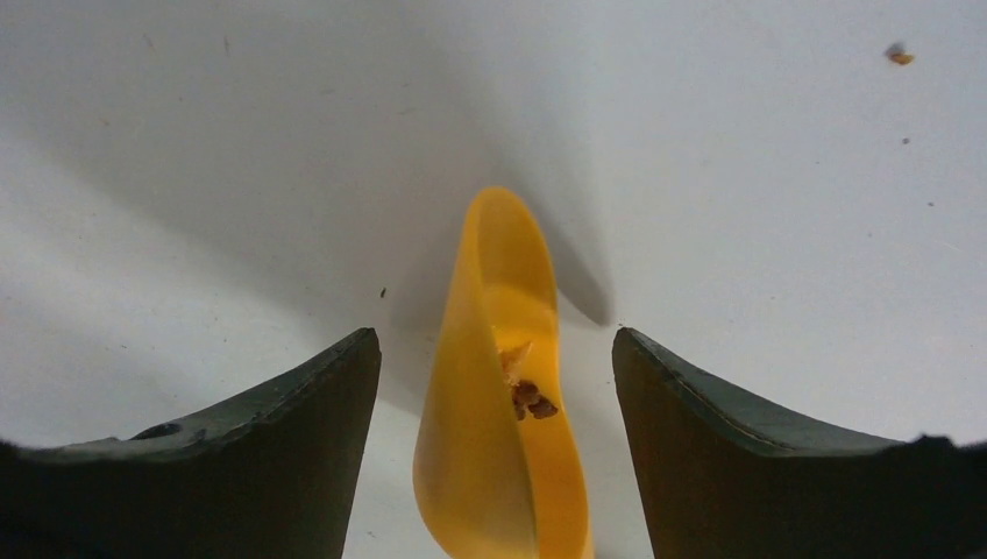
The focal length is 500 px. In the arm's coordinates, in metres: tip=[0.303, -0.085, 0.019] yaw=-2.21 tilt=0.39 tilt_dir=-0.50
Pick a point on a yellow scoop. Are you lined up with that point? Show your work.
Yellow scoop: at (498, 471)
Going straight down, the gripper lands at: (495, 339)
Gap right in the image ≈ 0.004 m
Gap up in the image ≈ 0.001 m
Image right, in the arm's axes = (cos(yaw), sin(yaw)) = (cos(-2.21), sin(-2.21)) = (-0.597, -0.803)
Image up, in the arm's axes = (-sin(yaw), cos(yaw)) = (0.803, -0.597)
Move = gap right × image right + gap up × image up = 0.004 × (-0.597, -0.803) + 0.001 × (0.803, -0.597) = (-0.002, -0.004) m
Goal = tip + move = (0.303, -0.085) + (-0.002, -0.004) = (0.301, -0.089) m
Length of the move = √((-0.002)² + (-0.004)²) = 0.004 m
Lined up (within 0.02 m)? 0.004 < 0.02, so yes
